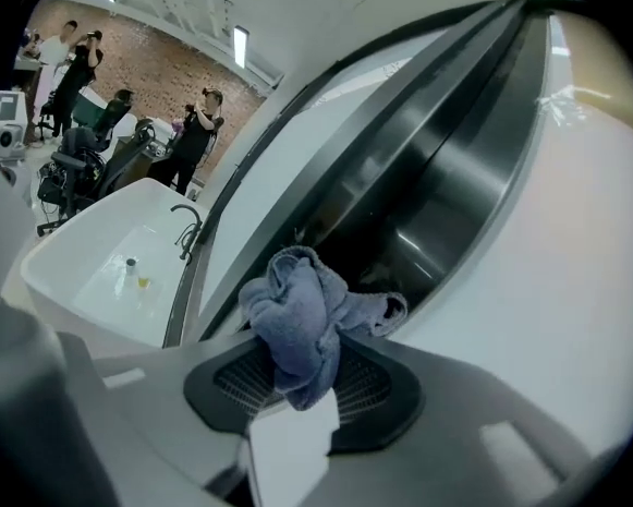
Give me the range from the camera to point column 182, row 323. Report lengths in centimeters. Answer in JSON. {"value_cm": 88.7}
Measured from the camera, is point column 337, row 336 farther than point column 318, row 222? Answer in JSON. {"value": false}
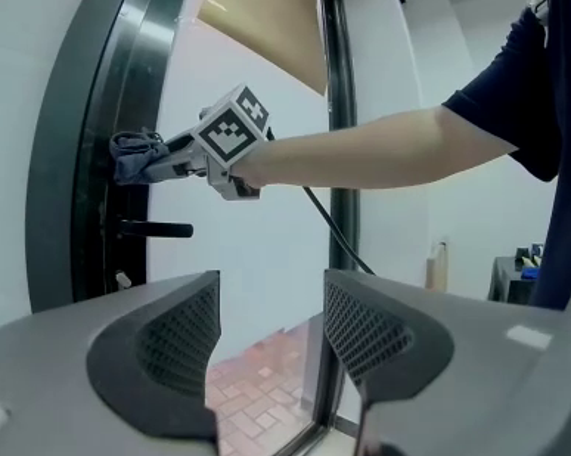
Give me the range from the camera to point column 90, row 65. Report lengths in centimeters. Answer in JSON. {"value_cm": 19.4}
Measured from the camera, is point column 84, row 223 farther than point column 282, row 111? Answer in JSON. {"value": false}
